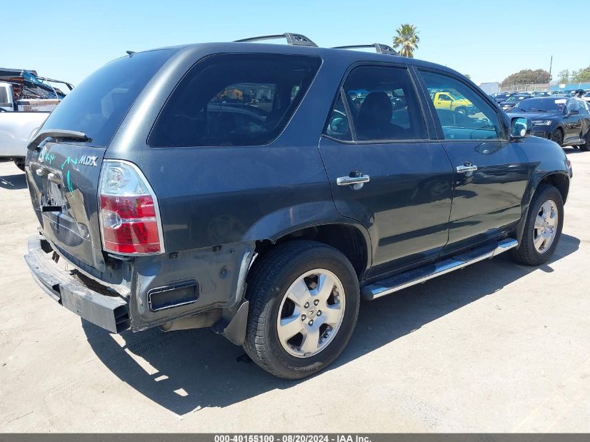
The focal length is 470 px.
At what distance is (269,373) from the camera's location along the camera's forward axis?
293 centimetres

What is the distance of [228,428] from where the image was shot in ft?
8.36

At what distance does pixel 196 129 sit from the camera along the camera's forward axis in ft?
8.07

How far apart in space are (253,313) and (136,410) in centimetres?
87

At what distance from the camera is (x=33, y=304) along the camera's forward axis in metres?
4.06

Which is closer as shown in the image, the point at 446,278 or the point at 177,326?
the point at 177,326

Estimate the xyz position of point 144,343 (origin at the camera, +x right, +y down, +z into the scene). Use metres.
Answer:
(-1.09, 0.88, 3.43)

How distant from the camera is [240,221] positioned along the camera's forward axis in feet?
8.13

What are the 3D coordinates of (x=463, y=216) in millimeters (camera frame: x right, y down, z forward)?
(1346, -40, 3794)

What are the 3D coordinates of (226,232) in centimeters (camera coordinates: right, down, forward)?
(-35, 6, 244)

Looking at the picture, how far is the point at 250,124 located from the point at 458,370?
6.69 ft

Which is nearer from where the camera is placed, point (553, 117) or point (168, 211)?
point (168, 211)

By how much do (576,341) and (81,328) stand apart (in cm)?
366

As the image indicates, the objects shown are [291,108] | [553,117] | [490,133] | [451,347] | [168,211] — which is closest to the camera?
[168,211]

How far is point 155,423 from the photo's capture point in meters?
2.59

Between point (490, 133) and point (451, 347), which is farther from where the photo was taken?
point (490, 133)

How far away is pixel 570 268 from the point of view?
4.88 meters

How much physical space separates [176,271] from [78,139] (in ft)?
3.21

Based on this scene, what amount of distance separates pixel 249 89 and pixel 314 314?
140cm

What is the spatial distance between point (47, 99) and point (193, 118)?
15918 mm

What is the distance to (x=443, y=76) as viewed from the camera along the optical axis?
3.88 metres

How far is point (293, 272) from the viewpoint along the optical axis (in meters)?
2.72

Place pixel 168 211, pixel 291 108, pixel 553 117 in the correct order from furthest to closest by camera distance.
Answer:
pixel 553 117 > pixel 291 108 > pixel 168 211
